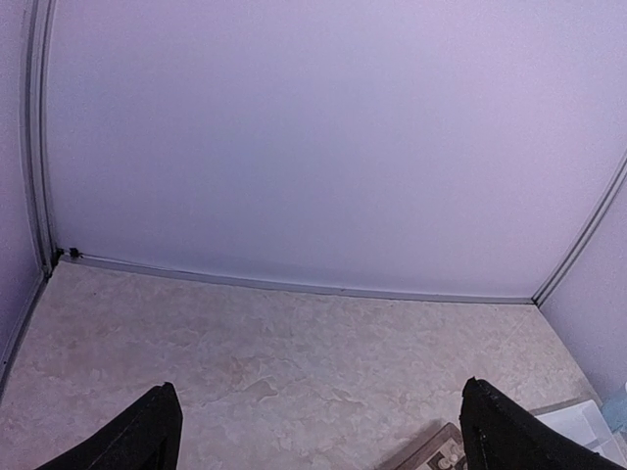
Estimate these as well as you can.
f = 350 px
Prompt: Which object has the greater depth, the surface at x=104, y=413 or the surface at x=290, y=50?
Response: The surface at x=290, y=50

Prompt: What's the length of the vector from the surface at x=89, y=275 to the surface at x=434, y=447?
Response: 22.0 in

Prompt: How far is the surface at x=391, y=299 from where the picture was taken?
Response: 26.2 in

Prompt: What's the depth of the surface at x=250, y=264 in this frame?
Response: 23.0 in

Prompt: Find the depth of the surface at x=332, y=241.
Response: 23.2 in

